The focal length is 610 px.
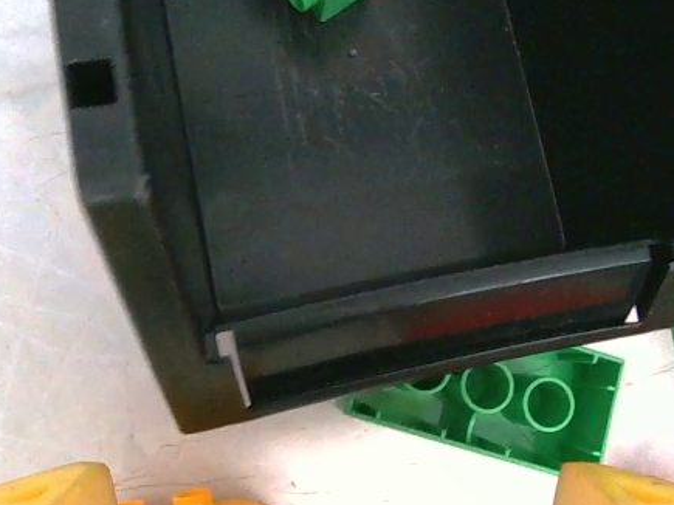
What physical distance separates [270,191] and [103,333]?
0.057m

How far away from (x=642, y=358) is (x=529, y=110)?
78 millimetres

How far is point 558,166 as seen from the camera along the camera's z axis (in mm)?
167

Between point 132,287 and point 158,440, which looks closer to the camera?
point 132,287

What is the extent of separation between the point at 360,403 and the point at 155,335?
6.0 cm

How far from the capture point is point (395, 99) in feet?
0.564

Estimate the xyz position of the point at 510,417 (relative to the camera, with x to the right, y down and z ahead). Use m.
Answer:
(0.044, 0.042, 0.155)

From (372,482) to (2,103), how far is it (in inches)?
5.55

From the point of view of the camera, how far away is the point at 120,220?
3.38 inches

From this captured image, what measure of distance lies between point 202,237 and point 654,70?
0.107 meters

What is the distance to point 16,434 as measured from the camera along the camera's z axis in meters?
0.150

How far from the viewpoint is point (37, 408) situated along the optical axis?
15.1 centimetres

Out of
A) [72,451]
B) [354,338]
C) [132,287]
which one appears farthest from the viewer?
[72,451]

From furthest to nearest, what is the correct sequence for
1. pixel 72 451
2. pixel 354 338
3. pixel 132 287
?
pixel 72 451 > pixel 354 338 > pixel 132 287

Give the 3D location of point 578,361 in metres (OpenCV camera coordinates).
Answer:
(0.061, 0.028, 0.153)

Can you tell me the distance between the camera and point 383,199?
0.549 feet

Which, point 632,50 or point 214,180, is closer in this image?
point 632,50

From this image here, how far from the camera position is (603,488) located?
0.078 meters

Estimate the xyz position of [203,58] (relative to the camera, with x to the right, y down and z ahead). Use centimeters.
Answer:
(-3.6, -5.3, 16.7)

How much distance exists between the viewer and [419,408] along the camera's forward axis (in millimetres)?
149

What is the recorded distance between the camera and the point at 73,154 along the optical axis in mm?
84

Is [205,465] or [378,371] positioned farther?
[205,465]

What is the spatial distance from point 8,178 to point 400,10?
117 mm
